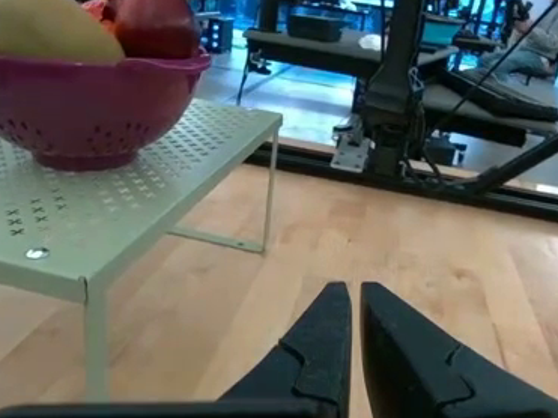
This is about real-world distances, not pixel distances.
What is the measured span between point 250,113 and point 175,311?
7.79 inches

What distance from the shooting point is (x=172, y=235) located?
0.551m

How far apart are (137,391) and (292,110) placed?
3.284m

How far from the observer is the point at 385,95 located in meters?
0.700

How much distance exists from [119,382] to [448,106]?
952mm

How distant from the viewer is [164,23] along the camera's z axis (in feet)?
0.866

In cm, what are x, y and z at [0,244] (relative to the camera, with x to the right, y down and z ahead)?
(-12.1, 1.5, 21.7)

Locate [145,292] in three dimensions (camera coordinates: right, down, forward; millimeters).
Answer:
(-121, 76, 449)

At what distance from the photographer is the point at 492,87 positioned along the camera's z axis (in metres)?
1.095

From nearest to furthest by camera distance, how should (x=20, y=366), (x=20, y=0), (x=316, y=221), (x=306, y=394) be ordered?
(x=306, y=394) < (x=20, y=0) < (x=20, y=366) < (x=316, y=221)

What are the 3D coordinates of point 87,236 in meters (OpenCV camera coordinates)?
(-0.088, 0.013, 0.230)

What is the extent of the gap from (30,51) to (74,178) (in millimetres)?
80

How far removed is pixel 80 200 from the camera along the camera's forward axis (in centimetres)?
26.4

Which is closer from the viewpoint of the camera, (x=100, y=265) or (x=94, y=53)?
(x=100, y=265)

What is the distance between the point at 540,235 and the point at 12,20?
0.653 metres

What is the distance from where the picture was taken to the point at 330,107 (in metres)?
3.652

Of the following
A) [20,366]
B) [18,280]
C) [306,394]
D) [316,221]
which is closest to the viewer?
[306,394]

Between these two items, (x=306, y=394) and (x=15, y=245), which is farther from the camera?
(x=15, y=245)

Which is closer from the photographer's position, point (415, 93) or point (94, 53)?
point (94, 53)

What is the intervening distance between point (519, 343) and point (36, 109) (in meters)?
0.423

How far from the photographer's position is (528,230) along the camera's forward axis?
66.2cm

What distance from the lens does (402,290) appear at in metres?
0.492

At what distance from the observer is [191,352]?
1.260 ft
